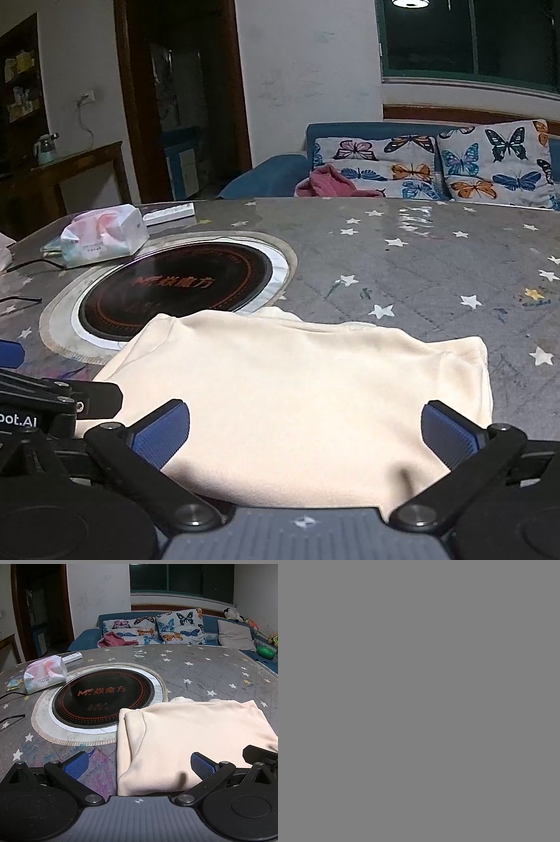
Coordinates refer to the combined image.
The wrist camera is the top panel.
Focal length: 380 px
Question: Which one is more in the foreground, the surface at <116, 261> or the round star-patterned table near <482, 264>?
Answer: round star-patterned table near <482, 264>

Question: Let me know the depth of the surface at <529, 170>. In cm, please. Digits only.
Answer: 153.1

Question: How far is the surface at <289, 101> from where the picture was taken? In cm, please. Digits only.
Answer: 198.8

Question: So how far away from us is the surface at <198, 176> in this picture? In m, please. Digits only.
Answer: 3.615

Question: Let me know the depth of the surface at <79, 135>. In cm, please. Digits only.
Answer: 237.8

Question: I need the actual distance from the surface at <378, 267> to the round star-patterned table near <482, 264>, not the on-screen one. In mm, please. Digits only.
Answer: 123

